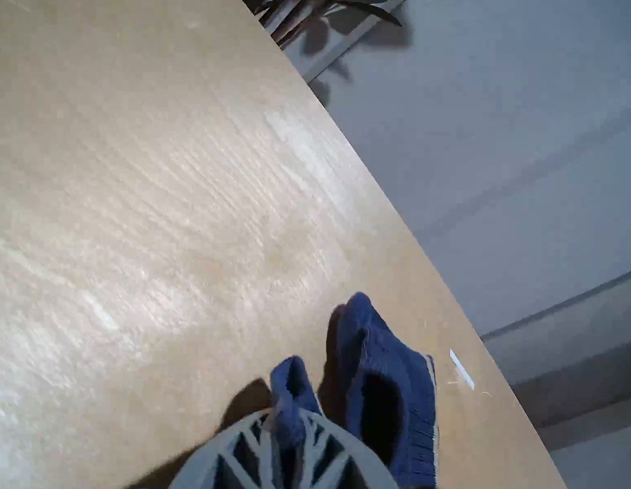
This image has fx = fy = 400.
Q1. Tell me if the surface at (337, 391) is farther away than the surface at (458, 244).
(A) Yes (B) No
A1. B

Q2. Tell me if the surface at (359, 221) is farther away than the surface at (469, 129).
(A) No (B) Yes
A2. A

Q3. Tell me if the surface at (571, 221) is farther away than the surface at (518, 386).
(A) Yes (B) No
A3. B

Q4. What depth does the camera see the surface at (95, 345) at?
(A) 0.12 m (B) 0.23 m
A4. A

